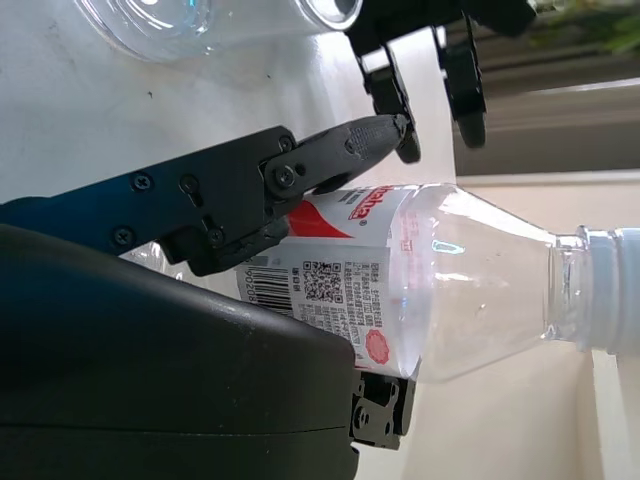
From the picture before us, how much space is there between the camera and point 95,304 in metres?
0.05

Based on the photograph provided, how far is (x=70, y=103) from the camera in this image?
13.3cm

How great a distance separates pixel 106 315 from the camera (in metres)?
0.05

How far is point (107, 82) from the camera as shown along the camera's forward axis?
0.471 ft

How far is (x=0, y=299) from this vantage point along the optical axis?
0.05 metres

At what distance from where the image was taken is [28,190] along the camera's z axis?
0.405 ft

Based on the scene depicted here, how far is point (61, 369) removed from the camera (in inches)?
2.00

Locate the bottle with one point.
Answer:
[401,270]

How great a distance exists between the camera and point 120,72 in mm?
148
